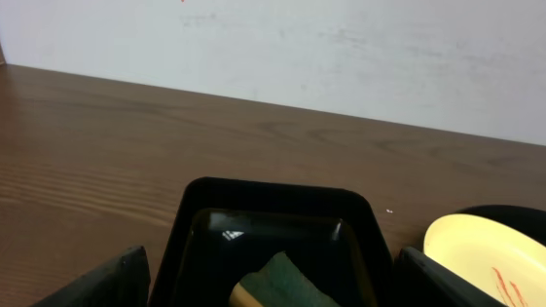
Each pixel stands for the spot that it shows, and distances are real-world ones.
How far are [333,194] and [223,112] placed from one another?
29.0 centimetres

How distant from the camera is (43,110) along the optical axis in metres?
0.477

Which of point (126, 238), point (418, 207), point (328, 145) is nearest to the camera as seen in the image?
point (126, 238)

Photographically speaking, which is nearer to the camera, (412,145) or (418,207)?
(418,207)

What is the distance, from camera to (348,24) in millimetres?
529

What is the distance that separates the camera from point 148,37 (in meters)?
0.564

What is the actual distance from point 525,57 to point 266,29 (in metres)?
0.448

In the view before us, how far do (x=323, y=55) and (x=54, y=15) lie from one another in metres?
0.486

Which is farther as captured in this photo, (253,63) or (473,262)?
(253,63)

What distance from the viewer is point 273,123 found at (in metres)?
0.547

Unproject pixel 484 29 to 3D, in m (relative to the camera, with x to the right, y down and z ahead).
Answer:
(0.350, -0.205, 0.518)

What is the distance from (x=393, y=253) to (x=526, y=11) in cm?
46.7

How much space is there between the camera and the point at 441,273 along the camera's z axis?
8.2 centimetres

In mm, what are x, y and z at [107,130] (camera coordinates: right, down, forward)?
(-241, -34, 456)

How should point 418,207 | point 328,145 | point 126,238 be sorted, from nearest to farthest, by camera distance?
1. point 126,238
2. point 418,207
3. point 328,145

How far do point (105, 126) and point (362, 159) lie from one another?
388 millimetres

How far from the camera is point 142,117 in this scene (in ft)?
1.645

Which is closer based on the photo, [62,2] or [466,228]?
[466,228]

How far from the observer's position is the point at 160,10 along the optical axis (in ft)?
1.767

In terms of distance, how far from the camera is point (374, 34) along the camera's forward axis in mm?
533

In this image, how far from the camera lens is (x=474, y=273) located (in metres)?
0.299

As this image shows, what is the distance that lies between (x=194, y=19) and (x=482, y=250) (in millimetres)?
529

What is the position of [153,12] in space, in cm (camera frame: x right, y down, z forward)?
(-20.7, -24.4, 54.0)
